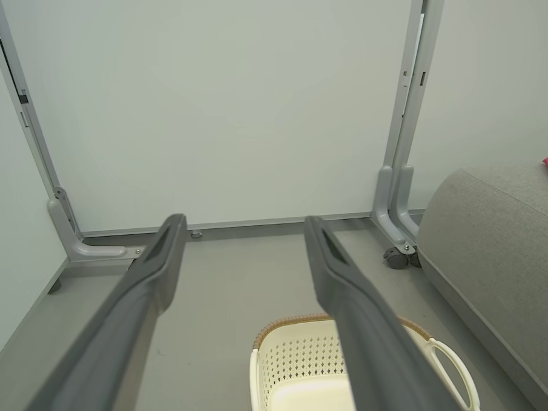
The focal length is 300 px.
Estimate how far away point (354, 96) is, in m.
0.779
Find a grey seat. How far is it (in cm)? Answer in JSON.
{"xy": [522, 241], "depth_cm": 45.9}
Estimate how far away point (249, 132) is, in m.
0.805
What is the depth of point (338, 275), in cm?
8.0
